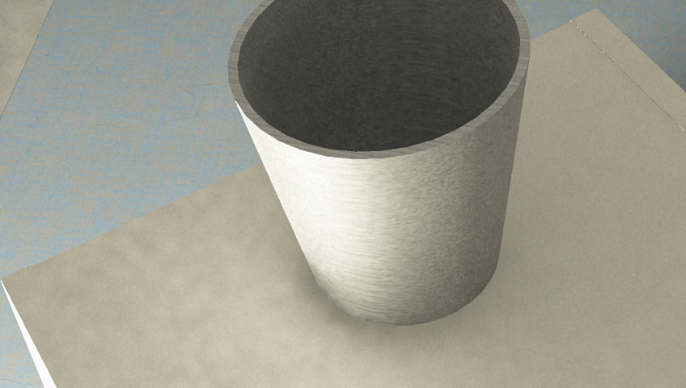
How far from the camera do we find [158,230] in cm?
57.8

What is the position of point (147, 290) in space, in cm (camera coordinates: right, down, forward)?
(-6.6, 3.3, 56.0)

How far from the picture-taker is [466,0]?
51.7 cm

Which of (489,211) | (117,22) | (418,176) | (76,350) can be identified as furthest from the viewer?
(117,22)

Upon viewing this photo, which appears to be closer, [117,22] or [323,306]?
[323,306]

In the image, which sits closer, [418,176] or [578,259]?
[418,176]

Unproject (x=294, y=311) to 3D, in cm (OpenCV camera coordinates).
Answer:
(-1.6, 3.9, 54.6)

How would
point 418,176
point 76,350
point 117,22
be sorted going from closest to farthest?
point 418,176, point 76,350, point 117,22

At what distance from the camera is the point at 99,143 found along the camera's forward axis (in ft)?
4.077

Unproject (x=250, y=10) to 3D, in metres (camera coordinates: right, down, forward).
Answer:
(-0.074, -0.147, 1.329)

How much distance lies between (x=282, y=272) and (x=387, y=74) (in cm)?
7.5

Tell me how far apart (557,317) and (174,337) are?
0.125m

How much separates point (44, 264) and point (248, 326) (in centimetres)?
8.0

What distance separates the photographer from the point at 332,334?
538mm

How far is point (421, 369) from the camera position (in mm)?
523

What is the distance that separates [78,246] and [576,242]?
0.562 feet

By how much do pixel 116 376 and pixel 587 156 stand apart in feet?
0.588

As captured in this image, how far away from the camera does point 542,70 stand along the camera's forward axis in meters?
0.611

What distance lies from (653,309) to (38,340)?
0.659 feet

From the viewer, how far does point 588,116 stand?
592 millimetres

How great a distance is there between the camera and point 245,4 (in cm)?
133.5

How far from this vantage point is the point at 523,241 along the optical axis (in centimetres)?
55.5

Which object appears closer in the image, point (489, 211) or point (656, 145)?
point (489, 211)
